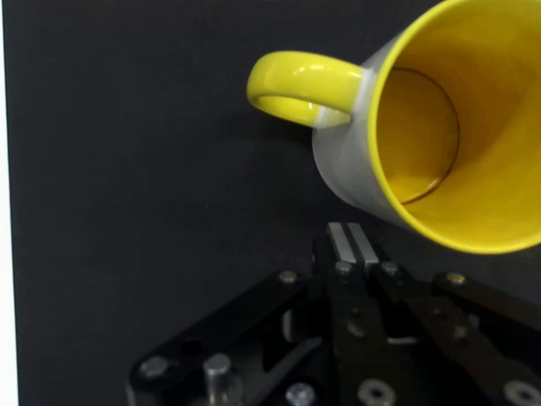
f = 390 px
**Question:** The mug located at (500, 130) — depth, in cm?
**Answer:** 17.3 cm

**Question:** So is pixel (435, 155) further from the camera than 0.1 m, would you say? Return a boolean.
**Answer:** true

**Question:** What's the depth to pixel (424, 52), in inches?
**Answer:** 7.0 in

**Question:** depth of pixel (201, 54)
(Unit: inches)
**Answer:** 7.9 in

